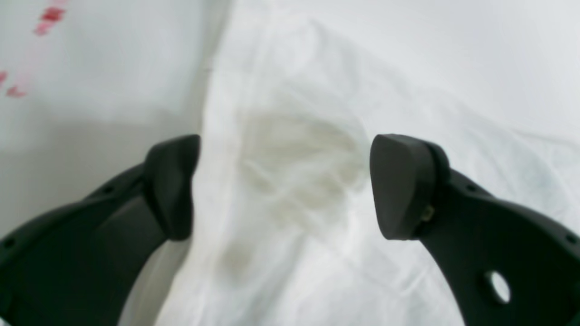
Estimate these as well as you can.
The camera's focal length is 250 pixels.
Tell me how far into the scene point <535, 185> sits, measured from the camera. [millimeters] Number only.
163
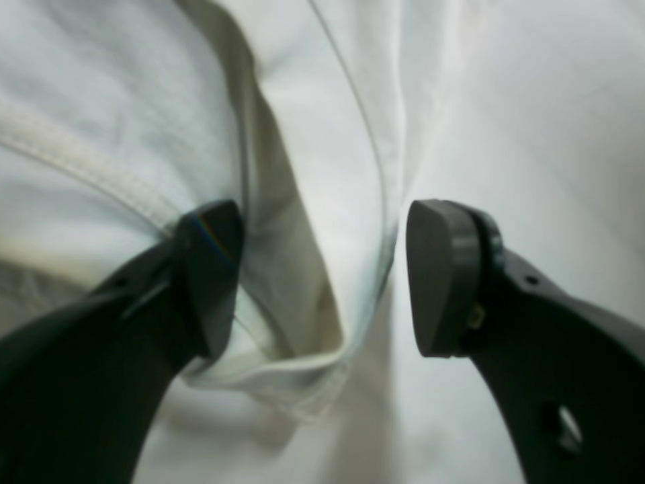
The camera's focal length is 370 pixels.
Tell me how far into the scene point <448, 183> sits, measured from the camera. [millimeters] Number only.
135
